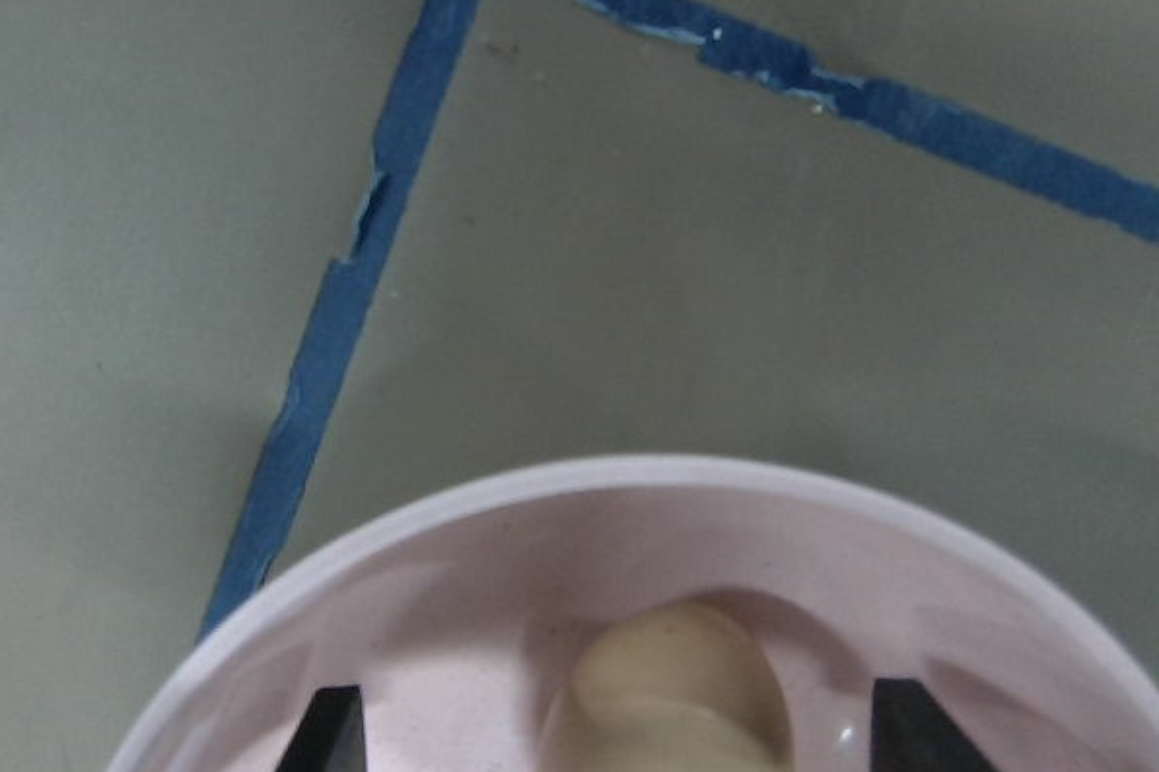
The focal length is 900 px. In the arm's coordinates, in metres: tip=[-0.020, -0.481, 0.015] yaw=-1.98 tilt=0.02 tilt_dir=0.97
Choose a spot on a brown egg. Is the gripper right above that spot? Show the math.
Brown egg: pixel (664, 737)
Going straight down, the gripper lands at: (611, 712)
Error right in the image: about 0.007 m
Error up in the image: about 0.003 m
Image right, in the arm's axes = (cos(yaw), sin(yaw)) = (cos(-1.98), sin(-1.98)) = (-0.398, -0.917)
Image up, in the arm's axes = (-sin(yaw), cos(yaw)) = (0.917, -0.398)
Move = error right * image right + error up * image up = 0.007 * (-0.398, -0.917) + 0.003 * (0.917, -0.398) = (0.000, -0.008) m
New position = tip + move = (-0.020, -0.481) + (0.000, -0.008) = (-0.020, -0.489) m
Distance to move = sqrt(0.000^2 + (-0.008)^2) = 0.008 m
Lined up (within 0.02 m)? 0.008 < 0.02, so yes
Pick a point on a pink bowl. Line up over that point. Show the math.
Pink bowl: pixel (457, 580)
Going straight down, the gripper lands at: (611, 712)
Error right in the image: about -0.027 m
Error up in the image: about 0.023 m
Image right, in the arm's axes = (cos(yaw), sin(yaw)) = (cos(-1.98), sin(-1.98)) = (-0.398, -0.917)
Image up, in the arm's axes = (-sin(yaw), cos(yaw)) = (0.917, -0.398)
Move = error right * image right + error up * image up = -0.027 * (-0.398, -0.917) + 0.023 * (0.917, -0.398) = (0.032, 0.016) m
New position = tip + move = (-0.020, -0.481) + (0.032, 0.016) = (0.012, -0.465) m
Distance to move = sqrt(0.032^2 + 0.016^2) = 0.036 m
Lined up before the move (within 0.02 m)? 0.036 >= 0.02, so no
